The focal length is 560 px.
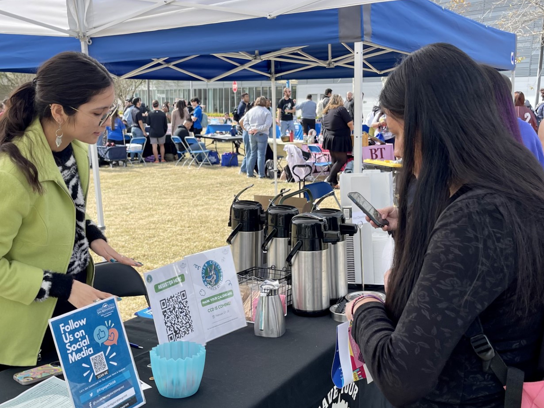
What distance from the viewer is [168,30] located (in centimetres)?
404

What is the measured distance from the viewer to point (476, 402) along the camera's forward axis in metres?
1.04

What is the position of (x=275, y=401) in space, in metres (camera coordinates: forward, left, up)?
(1.43, -0.01, -0.51)

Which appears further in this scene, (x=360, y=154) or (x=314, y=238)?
(x=360, y=154)

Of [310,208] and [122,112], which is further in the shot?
[122,112]

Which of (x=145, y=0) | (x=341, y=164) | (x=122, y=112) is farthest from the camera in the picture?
(x=122, y=112)

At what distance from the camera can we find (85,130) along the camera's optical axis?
1685mm

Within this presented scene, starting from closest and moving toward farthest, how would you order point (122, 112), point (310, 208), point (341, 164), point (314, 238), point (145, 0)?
point (314, 238) < point (310, 208) < point (145, 0) < point (341, 164) < point (122, 112)

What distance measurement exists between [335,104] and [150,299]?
8014 millimetres

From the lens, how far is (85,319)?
1150 millimetres

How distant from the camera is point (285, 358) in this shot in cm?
161

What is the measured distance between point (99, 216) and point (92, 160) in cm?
61

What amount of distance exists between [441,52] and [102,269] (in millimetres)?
1693

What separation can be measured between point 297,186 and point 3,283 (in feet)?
26.6

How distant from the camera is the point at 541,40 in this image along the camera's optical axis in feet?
57.4

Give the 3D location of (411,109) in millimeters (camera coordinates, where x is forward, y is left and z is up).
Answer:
(1017, -249, 169)

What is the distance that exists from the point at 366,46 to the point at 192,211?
10.4 feet

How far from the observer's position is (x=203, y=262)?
170 cm

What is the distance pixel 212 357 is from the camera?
1.61 meters

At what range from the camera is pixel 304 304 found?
1927 mm

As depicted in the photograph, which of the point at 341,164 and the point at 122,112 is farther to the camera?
the point at 122,112

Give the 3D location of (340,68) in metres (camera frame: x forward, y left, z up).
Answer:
(7.84, -0.94, 1.87)

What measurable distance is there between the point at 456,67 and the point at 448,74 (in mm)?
24
